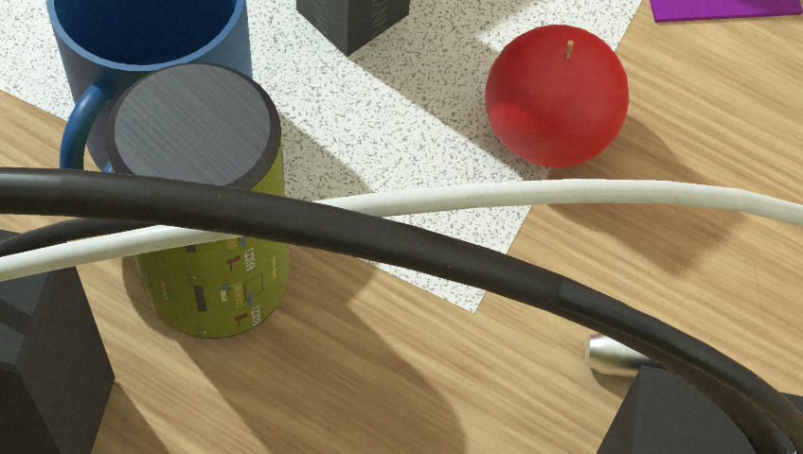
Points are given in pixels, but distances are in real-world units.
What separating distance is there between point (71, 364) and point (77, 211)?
0.859 feet

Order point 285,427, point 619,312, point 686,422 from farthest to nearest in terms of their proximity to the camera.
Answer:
point 285,427
point 686,422
point 619,312

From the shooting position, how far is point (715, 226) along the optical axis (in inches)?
24.60

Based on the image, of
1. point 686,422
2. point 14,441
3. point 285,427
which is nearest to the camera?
point 686,422

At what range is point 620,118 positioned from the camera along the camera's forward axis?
60.5 cm

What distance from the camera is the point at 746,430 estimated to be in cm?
39.9

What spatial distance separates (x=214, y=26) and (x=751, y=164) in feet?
0.88

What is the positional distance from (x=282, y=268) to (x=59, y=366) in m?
0.12

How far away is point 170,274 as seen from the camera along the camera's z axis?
53.1cm

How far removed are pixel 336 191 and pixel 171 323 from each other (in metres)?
0.10

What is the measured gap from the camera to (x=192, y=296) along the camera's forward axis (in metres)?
0.54

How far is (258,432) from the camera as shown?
56.3cm

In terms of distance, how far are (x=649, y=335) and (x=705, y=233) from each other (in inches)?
13.24

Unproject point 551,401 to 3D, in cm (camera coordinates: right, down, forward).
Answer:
(6.6, 7.7, 57.6)

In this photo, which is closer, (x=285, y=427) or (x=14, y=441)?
(x=14, y=441)

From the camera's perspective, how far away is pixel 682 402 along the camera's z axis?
47.5cm

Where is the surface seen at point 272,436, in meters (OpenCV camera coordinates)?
(-0.055, 0.090, 0.562)

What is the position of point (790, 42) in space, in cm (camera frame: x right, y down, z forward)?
(20.2, -9.6, 68.2)

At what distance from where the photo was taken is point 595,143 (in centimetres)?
60.0

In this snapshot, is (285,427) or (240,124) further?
(285,427)

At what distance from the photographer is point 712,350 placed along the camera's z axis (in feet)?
1.00

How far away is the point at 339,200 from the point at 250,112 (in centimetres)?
23.3
